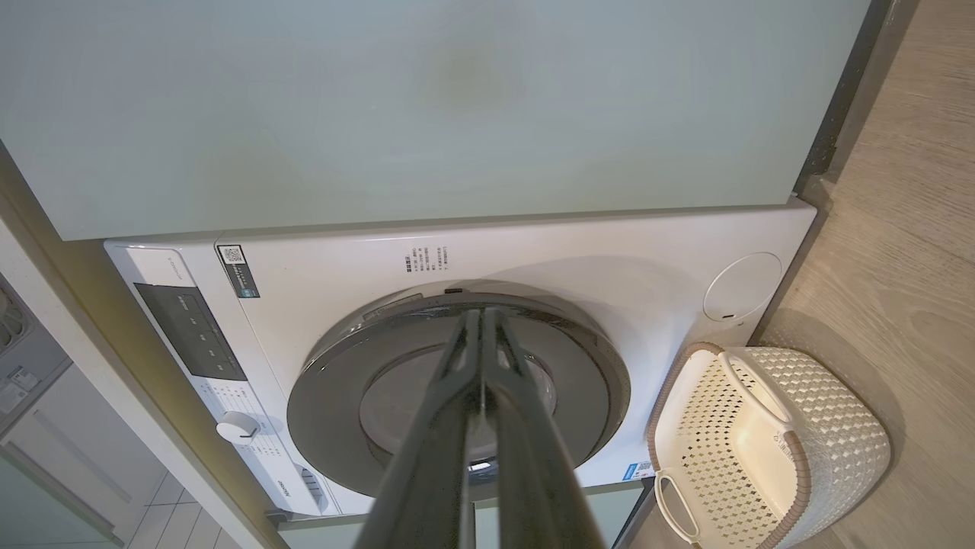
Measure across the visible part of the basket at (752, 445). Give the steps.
Physical size ≈ 31.4 cm
Endpoints: (649, 445), (889, 445)
Size in the image = 889 - 649 = 240 px
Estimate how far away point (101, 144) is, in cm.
29.8
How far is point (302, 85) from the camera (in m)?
0.300
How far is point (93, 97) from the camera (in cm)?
27.9
